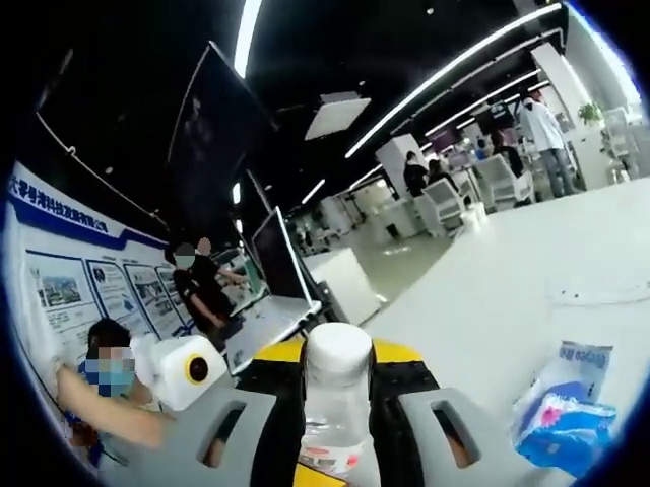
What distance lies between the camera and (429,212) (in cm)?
302.4

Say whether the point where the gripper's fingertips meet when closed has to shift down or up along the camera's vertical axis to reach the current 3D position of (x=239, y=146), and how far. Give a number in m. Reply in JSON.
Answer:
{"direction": "up", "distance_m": 0.278}

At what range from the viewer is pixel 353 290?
2.022 meters

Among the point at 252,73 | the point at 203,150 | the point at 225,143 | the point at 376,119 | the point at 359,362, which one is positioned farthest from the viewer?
the point at 376,119

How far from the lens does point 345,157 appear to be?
5.067 m

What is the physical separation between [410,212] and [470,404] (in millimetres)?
4294

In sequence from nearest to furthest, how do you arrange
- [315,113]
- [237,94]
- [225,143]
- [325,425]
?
1. [325,425]
2. [237,94]
3. [225,143]
4. [315,113]

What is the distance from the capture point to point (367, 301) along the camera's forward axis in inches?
82.18

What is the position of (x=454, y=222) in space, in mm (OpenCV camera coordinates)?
(1660, -348, 2658)

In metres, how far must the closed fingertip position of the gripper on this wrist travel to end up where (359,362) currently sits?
0.030

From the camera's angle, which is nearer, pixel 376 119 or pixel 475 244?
pixel 475 244

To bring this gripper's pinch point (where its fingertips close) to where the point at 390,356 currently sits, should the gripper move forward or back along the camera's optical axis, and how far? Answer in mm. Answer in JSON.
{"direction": "back", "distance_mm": 39}

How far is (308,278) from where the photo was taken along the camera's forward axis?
0.637 meters

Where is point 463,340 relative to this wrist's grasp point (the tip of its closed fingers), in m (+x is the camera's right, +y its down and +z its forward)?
(0.229, 0.119, 0.196)

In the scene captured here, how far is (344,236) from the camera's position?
5014 mm

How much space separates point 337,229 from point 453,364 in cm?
477.9

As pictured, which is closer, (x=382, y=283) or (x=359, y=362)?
(x=359, y=362)

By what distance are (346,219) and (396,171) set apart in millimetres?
1750

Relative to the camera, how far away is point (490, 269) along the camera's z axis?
0.467 m

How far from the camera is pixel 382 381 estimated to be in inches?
2.73

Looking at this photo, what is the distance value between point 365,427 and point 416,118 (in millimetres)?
5996

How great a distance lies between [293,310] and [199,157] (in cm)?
50.7

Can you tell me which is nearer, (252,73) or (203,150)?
(203,150)

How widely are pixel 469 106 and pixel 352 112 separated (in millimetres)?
3716

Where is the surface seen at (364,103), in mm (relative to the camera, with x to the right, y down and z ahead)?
(436, -2209, 2739)

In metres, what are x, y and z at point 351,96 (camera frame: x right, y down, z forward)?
(0.236, -2.191, 2.548)

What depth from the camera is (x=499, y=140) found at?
6.100 feet
